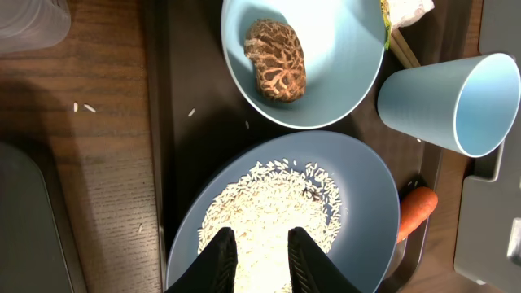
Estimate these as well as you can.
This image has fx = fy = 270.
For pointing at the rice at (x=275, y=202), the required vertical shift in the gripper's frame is down.
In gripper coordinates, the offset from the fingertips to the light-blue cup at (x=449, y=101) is 5.1 inches to the right, 0.8 inches up and 4.2 inches forward.
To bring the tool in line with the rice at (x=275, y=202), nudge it right.
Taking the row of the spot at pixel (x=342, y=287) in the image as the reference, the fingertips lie above it.
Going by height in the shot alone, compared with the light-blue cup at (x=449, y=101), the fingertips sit lower.
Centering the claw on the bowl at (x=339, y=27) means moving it 2.4 inches to the right and 2.6 inches up.
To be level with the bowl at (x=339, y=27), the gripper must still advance 6.2 inches.
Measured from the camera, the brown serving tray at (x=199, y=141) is 8.0 inches away.
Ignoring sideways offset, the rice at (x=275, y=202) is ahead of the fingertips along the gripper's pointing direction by 4.8 inches.
